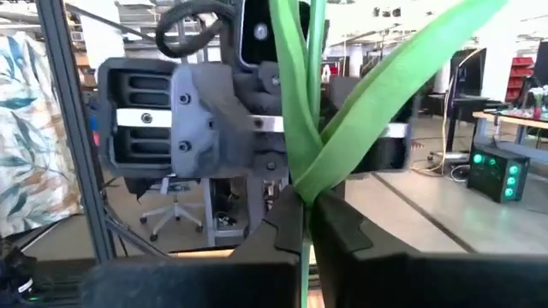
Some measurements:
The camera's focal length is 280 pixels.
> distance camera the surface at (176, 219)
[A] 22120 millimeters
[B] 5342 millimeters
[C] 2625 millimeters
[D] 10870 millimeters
[C] 2625 millimeters
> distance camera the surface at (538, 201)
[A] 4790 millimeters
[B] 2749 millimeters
[B] 2749 millimeters
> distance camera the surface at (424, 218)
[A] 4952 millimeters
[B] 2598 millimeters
[B] 2598 millimeters
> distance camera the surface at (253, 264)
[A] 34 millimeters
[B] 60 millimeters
[A] 34 millimeters
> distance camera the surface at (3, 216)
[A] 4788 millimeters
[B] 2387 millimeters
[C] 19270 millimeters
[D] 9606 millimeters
[B] 2387 millimeters
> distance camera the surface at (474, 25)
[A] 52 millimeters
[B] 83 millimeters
[B] 83 millimeters
